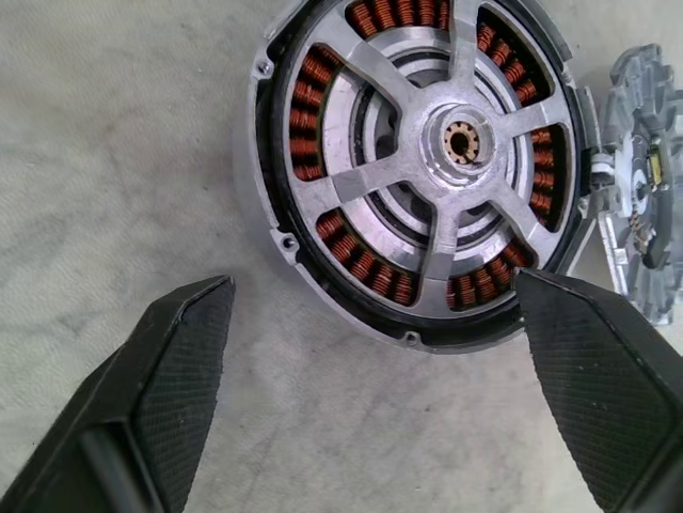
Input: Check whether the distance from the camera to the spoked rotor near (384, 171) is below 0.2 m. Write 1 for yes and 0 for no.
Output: 1
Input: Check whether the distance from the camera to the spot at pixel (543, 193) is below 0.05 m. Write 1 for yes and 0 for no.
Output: 0
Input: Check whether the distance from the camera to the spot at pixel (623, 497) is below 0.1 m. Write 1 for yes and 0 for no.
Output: 1
